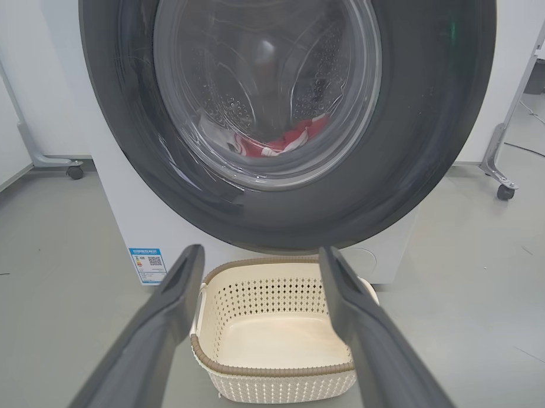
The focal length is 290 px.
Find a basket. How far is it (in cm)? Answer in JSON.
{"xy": [270, 351], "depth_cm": 50.8}
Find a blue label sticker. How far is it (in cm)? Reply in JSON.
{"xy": [147, 256], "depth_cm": 57.5}
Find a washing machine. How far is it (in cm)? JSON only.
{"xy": [278, 112], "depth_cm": 47.2}
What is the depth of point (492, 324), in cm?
56.0
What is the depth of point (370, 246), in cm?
54.8
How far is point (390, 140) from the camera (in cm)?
38.4
